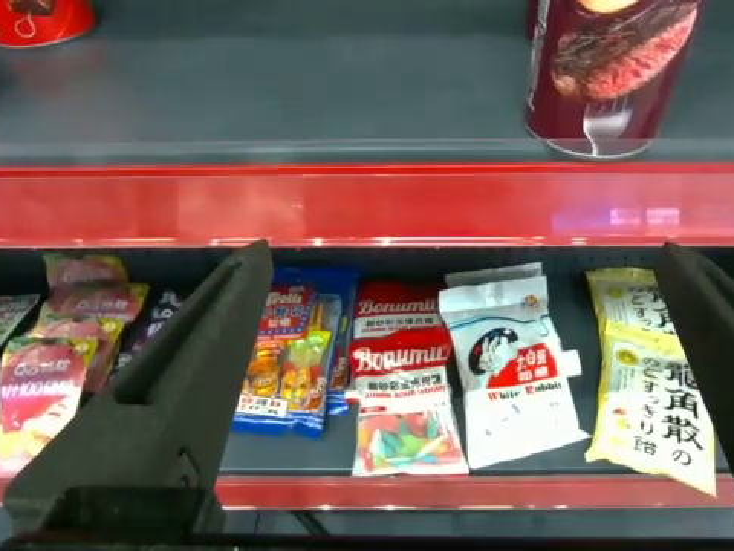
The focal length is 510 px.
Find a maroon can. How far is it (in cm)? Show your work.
Position in the image: (601, 69)
Endpoints: (529, 79), (673, 79)
Apparent span = 673 - 529 = 144 px
Real span ≈ 6.0 cm
Depth = focal length * real span / apparent span = 510 * 6.0 / 144 = 21.2 cm
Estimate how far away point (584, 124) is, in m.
0.23
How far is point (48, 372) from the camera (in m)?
0.61
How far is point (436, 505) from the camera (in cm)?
56.2
